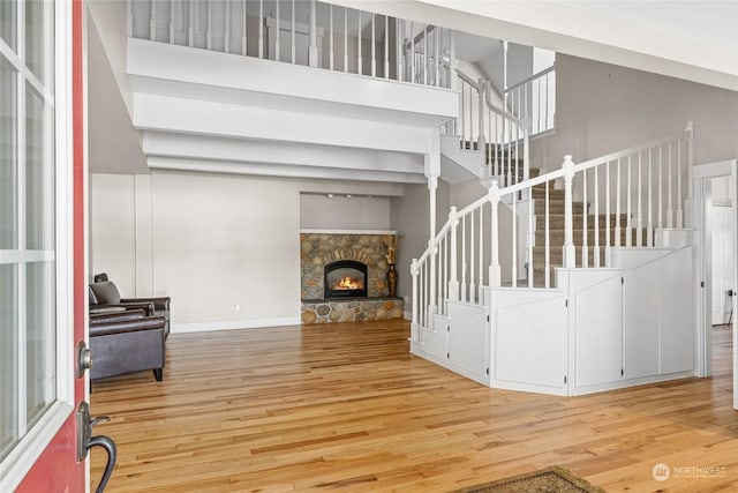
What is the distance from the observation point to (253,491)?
7.90 feet

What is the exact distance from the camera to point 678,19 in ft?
7.75

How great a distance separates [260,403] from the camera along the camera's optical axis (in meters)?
3.80

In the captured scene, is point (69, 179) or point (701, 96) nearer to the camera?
point (69, 179)

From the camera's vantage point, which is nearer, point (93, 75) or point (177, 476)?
point (177, 476)

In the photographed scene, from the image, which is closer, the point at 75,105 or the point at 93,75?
the point at 75,105

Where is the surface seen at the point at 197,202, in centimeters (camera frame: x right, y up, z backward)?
(-272, 70, -723)

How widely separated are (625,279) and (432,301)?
6.64 feet

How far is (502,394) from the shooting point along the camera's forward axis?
399 cm

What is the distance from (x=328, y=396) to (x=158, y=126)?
2952 millimetres

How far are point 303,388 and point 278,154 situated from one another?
2.96m

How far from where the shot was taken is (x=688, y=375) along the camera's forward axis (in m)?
4.50

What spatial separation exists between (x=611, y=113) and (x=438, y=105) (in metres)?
2.27

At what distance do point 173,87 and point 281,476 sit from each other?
337 cm

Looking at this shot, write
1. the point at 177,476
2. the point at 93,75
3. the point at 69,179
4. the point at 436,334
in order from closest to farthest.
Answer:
the point at 69,179 < the point at 177,476 < the point at 93,75 < the point at 436,334

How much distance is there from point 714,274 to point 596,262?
5.10 m

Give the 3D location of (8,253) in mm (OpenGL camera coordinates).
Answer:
(-607, -12, -766)

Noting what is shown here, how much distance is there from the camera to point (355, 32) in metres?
7.68

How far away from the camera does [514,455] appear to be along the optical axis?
2.80 m

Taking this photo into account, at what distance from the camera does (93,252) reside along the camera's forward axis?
670cm

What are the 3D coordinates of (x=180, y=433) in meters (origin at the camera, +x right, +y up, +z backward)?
(-1.32, -1.31, -3.18)

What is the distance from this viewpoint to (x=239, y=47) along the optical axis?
186 inches

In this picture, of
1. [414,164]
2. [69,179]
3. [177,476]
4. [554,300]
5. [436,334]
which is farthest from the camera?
[414,164]
